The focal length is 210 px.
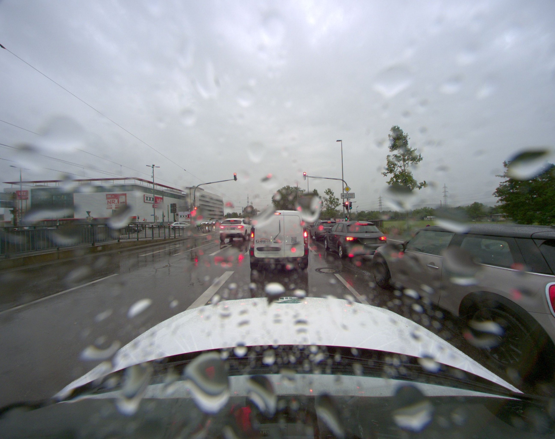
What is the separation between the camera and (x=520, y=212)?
27769 millimetres

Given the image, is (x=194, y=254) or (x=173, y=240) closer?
(x=173, y=240)

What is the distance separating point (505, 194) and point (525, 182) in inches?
99.2

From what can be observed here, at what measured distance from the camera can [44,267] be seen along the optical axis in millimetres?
6804

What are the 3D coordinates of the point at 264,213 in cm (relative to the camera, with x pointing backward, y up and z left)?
(-601, 14, 48)

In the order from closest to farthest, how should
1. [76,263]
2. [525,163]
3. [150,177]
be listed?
[76,263], [525,163], [150,177]

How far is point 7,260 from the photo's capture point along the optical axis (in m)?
6.28

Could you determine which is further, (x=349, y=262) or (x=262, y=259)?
(x=349, y=262)

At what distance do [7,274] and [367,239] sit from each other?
10.9 meters

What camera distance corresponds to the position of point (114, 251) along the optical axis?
965 centimetres

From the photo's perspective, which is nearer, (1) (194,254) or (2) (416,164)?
(2) (416,164)

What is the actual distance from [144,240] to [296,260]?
10.8 meters

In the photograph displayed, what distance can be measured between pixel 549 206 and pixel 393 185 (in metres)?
26.1

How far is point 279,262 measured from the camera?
18.9 ft

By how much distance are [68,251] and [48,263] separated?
113 centimetres

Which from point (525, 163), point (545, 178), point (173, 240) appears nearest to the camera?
point (173, 240)

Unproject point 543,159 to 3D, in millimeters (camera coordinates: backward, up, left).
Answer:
(-29880, 8299, -37648)

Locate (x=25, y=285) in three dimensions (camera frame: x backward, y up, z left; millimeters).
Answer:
(-6624, -2113, 8168)

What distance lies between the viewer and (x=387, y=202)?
21.8m

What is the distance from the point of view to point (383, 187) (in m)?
21.7

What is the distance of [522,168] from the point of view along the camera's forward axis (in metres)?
28.8

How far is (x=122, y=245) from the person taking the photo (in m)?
10.8

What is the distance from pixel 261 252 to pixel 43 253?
25.7ft
